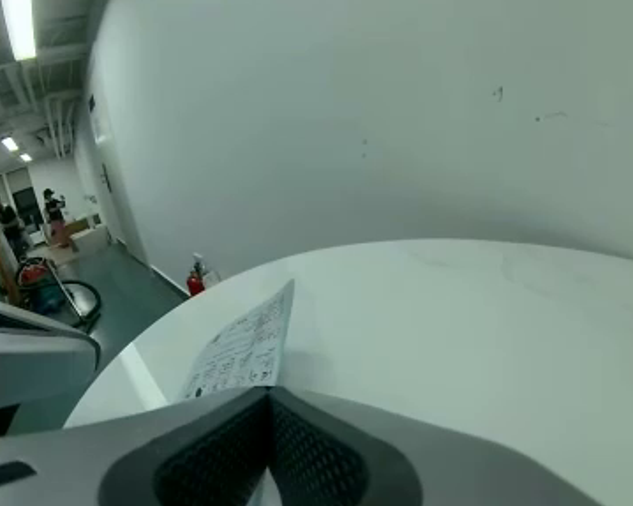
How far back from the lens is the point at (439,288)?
About 11.5 inches.
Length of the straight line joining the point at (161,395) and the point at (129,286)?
Roughly 98.6 inches.
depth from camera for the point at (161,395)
Roughly 6.9 inches.
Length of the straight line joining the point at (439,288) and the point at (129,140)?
I get 78.2 inches.
